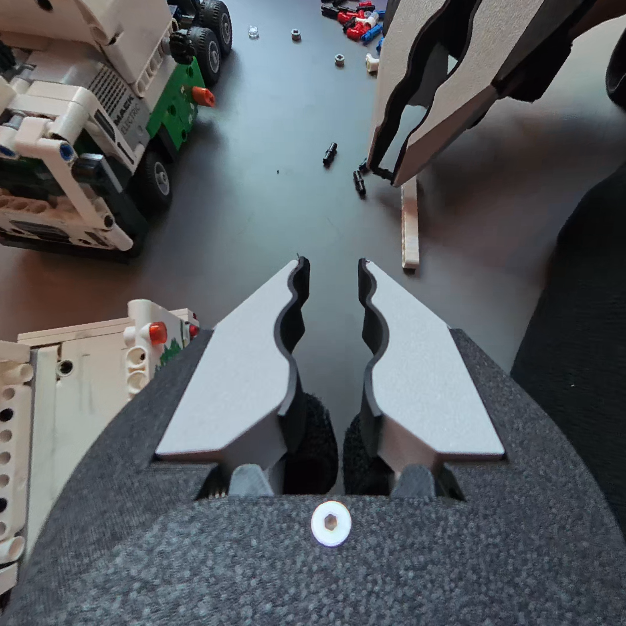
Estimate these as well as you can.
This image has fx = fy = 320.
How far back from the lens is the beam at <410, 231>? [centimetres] Approximately 18.3 centimetres.
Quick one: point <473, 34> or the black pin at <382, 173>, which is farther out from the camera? The black pin at <382, 173>.
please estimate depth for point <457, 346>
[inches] Approximately 3.4 inches.
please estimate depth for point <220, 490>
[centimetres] Approximately 6.5 centimetres.
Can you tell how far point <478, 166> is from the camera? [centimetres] Approximately 20.7 centimetres.
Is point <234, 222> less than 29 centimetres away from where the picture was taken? Yes.
